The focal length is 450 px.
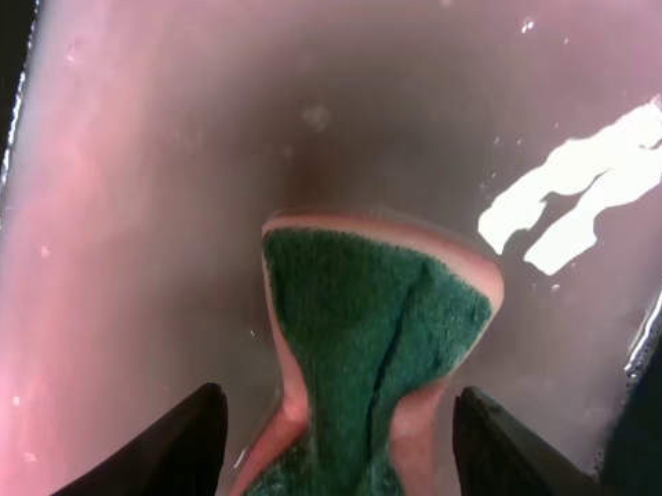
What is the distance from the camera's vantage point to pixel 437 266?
9.0 cm

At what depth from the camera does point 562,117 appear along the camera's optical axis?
0.10 metres

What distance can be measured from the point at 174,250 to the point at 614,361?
115mm

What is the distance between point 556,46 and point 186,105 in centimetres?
9.0

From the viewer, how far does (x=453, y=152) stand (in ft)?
0.35

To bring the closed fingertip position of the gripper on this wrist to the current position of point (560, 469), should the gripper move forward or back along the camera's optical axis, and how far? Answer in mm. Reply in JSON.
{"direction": "back", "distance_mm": 35}

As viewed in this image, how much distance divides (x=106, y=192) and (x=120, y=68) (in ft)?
0.11

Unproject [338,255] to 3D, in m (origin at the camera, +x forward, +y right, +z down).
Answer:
(0.091, 0.002, 0.002)

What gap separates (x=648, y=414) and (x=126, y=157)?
144 millimetres

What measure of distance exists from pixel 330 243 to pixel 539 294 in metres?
0.06

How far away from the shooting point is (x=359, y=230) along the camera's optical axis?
9.2cm

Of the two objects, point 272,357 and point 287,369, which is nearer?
point 287,369

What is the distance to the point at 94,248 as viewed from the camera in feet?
0.41

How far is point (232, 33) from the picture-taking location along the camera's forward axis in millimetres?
112

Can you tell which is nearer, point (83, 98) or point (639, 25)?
point (639, 25)

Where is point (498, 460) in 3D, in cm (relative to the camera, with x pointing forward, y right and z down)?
(7.1, 2.7, 3.4)

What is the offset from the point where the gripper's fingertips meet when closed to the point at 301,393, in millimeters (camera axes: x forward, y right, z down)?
(0, -7, -3)

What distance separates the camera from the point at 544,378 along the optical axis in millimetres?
110

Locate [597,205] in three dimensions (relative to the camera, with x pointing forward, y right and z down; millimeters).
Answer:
(104, 63, -10)

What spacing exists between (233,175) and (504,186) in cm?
6.7

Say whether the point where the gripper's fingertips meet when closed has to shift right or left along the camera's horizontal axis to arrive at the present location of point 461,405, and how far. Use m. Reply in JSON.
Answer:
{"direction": "right", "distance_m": 0.025}

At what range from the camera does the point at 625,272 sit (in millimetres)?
104

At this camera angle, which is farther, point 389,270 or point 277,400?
point 277,400

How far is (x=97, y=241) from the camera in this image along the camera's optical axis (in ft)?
0.41

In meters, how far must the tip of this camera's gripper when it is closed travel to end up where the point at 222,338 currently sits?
0.04
